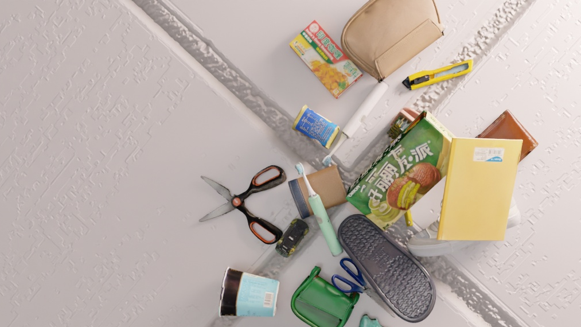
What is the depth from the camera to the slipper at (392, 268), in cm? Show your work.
Edge pixels: (346, 218), (430, 313)
Real size across the line of sight ~ 27.3 cm
Apparent size = sqrt((430 - 346)**2 + (313 - 218)**2) = 127 px
Focal length ~ 530 px
Depth = focal length * real size / apparent size = 530 * 27.3 / 127 = 113.9 cm
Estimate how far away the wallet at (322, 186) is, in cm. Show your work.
Edge pixels: (293, 200), (342, 182)
Real size across the line of sight ~ 11.5 cm
Apparent size = sqrt((342 - 293)**2 + (200 - 182)**2) = 52 px
Depth = focal length * real size / apparent size = 530 * 11.5 / 52 = 117.2 cm
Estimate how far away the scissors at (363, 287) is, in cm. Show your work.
Edge pixels: (345, 257), (392, 316)
Real size across the line of sight ~ 16.6 cm
Apparent size = sqrt((392 - 345)**2 + (316 - 257)**2) = 75 px
Depth = focal length * real size / apparent size = 530 * 16.6 / 75 = 117.3 cm
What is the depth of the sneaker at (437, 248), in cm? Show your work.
Edge pixels: (408, 248), (519, 212)
Real size across the line of sight ~ 24.4 cm
Apparent size = sqrt((519 - 408)**2 + (248 - 212)**2) = 117 px
Depth = focal length * real size / apparent size = 530 * 24.4 / 117 = 110.5 cm
